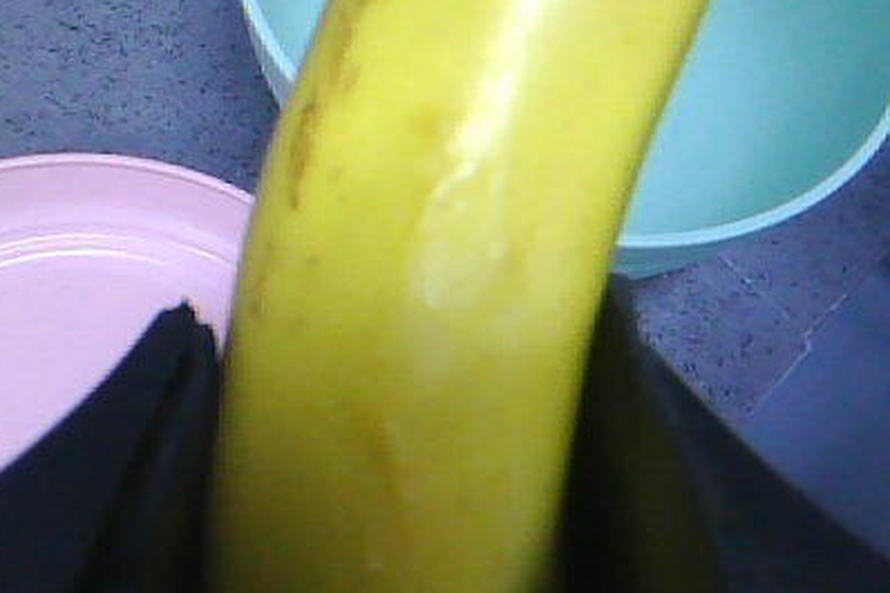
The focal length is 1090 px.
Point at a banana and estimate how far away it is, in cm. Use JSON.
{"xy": [510, 16], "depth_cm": 10.3}
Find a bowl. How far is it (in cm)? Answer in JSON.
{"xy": [794, 83], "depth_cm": 34.7}
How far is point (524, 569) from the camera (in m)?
0.104
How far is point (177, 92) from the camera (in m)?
0.376
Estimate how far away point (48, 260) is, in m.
0.328
